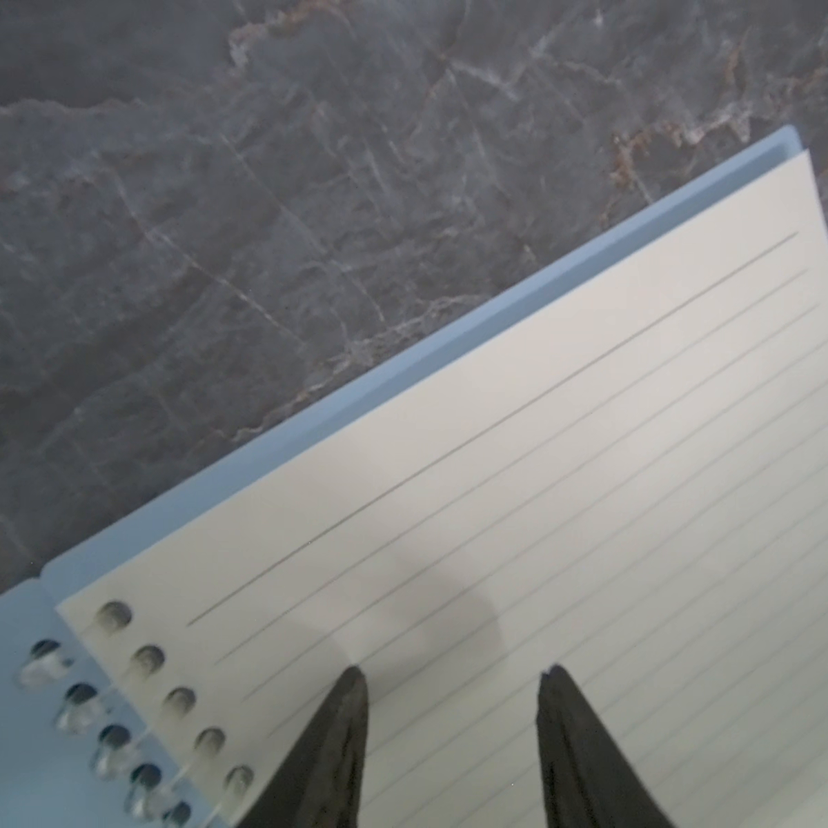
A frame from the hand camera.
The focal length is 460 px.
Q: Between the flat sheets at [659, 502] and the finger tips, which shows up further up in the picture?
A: the flat sheets at [659, 502]
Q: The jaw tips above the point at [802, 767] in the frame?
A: yes
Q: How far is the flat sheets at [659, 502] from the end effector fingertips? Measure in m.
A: 0.06 meters
